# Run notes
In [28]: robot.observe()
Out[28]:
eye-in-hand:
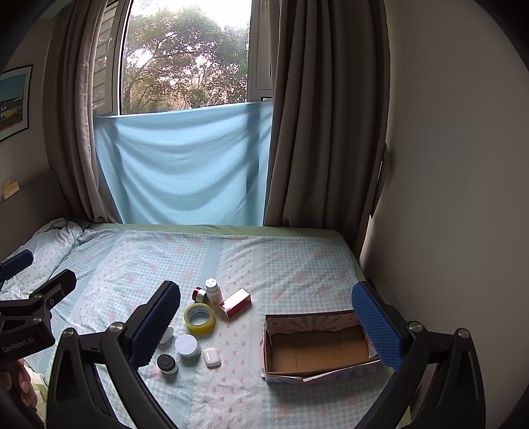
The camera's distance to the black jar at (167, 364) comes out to 406 millimetres.
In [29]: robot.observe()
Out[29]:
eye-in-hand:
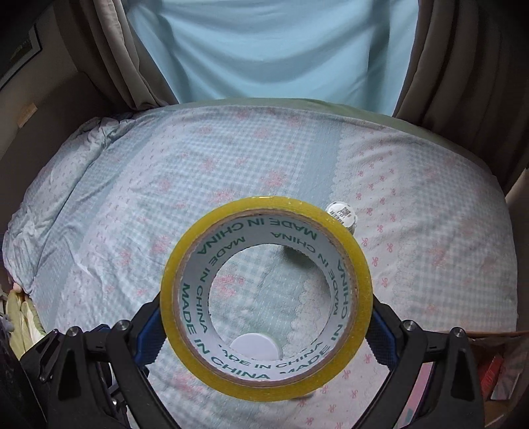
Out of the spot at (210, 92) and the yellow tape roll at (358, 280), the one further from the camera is the spot at (210, 92).
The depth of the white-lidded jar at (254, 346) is 230 millimetres.
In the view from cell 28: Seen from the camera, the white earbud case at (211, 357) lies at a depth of 471 millimetres.
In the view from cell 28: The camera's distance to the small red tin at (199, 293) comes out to 628 millimetres.
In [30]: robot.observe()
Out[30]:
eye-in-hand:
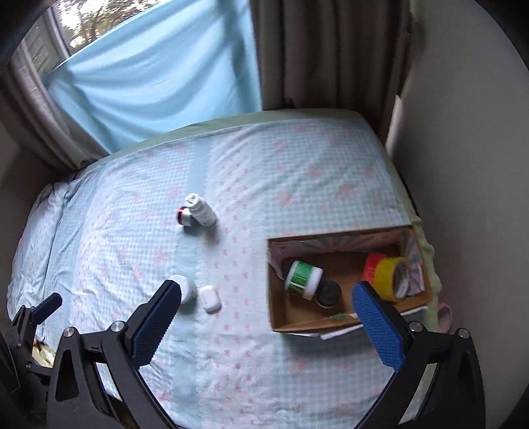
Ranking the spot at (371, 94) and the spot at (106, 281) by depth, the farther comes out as the spot at (371, 94).
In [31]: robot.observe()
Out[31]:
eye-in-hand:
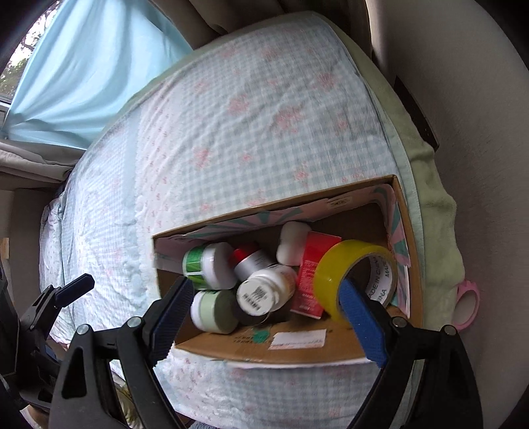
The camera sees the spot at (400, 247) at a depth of 170 millimetres.
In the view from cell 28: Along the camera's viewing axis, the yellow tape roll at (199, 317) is 596 millimetres out.
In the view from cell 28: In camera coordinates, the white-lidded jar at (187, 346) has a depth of 470 millimetres.
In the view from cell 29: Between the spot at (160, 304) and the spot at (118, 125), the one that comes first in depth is the spot at (160, 304).
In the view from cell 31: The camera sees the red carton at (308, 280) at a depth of 232 millimetres.
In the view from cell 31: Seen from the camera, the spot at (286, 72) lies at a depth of 306 millimetres.
